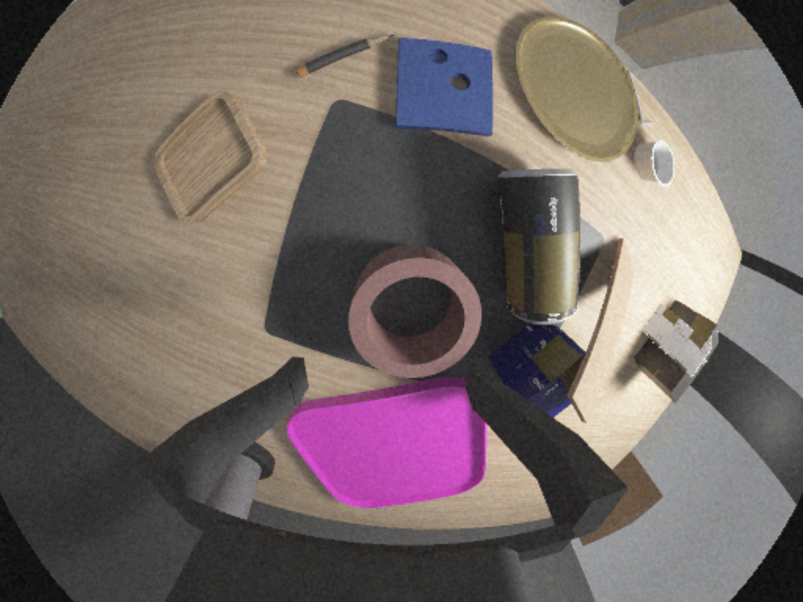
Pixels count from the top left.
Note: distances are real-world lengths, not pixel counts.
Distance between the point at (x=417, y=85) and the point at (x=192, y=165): 21 cm
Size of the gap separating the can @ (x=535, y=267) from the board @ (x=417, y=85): 3 cm
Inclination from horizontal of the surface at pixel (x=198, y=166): 0 deg
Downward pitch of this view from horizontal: 67 deg
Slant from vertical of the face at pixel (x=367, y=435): 90 deg
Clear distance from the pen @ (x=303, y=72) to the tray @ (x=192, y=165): 6 cm
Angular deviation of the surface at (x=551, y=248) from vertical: 70 deg
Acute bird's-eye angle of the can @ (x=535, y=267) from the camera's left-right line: 80 deg
